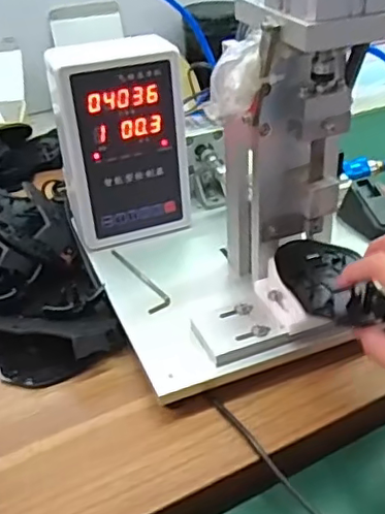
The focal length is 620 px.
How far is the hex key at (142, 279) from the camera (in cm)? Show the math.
Edges: (113, 249), (153, 313)
Actual size ≈ 6.8 cm
Size in pixels = √((153 - 113)² + (313 - 249)²) = 75 px
Depth = focal length · actual size / size in pixels = 620 · 6.8 / 75 = 56.2 cm
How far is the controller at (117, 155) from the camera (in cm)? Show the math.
Edges: (107, 40), (137, 240)
Actual size ≈ 18.9 cm
Size in pixels = √((137 - 107)² + (240 - 40)²) = 202 px
Depth = focal length · actual size / size in pixels = 620 · 18.9 / 202 = 58.0 cm
